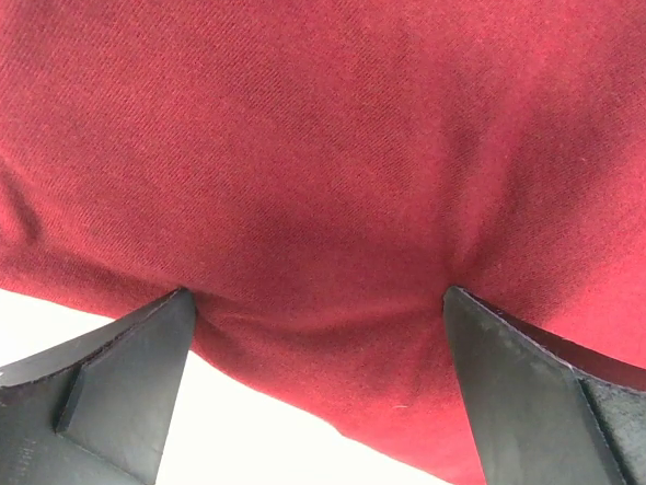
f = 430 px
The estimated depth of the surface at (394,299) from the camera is 6.0 in.
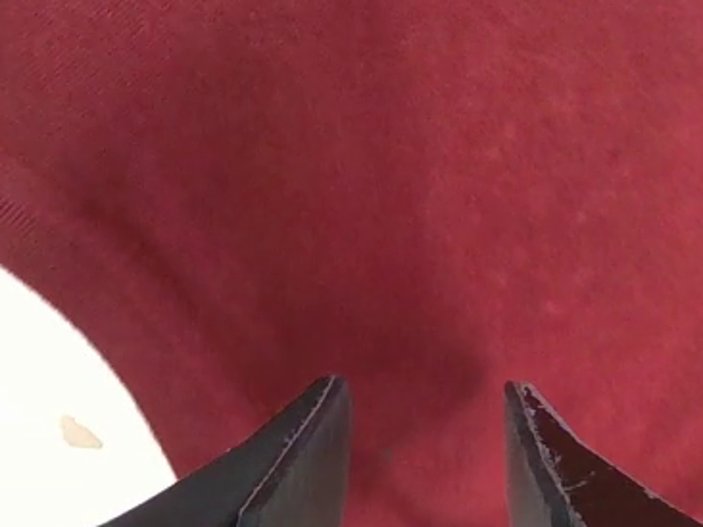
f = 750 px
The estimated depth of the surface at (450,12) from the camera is 5.3 in.
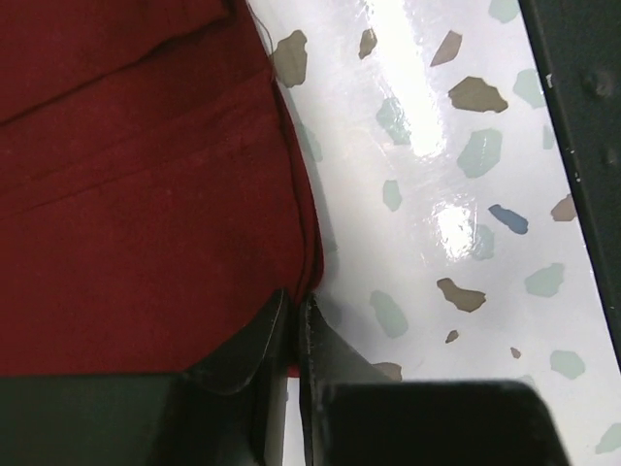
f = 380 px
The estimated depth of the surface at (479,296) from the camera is 5.7 in.
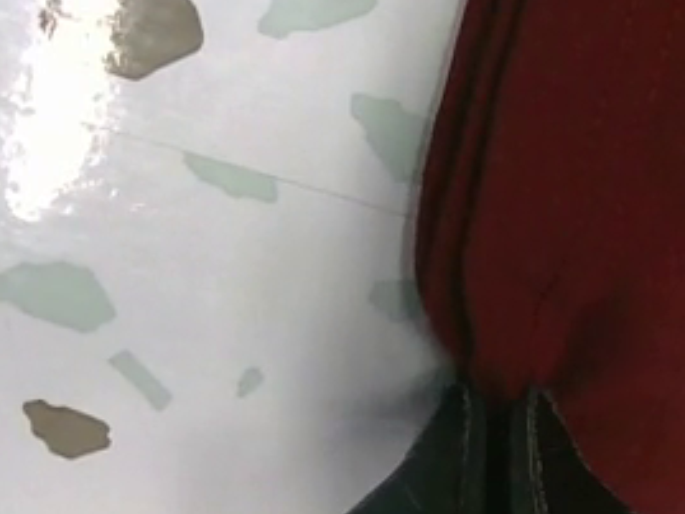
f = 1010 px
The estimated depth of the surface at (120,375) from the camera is 5.9 in.
